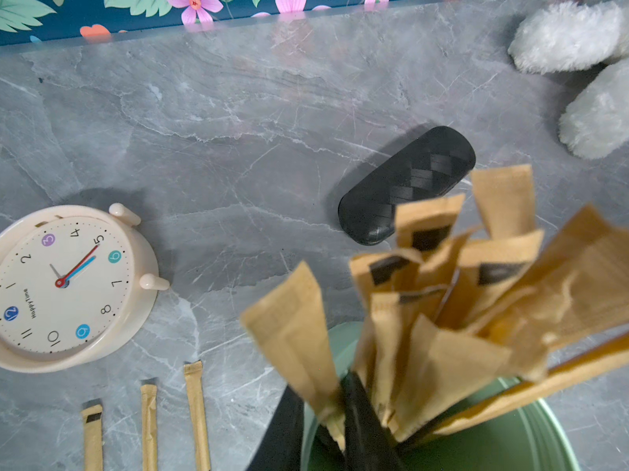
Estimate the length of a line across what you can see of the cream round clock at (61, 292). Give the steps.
Actual size ≈ 12.7 cm
Opposite edges: (27, 215), (91, 360)
Apparent size = √((91 - 27)² + (360 - 215)²) = 158 px
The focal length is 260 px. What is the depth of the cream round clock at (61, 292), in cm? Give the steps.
Distance from the camera = focal length · actual size / apparent size = 260 · 12.7 / 158 = 20.9 cm
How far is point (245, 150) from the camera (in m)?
0.292
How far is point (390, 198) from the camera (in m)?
0.250
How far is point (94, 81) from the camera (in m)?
0.301
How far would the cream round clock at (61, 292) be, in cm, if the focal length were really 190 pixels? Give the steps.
Distance from the camera = focal length · actual size / apparent size = 190 · 12.7 / 158 = 15.3 cm
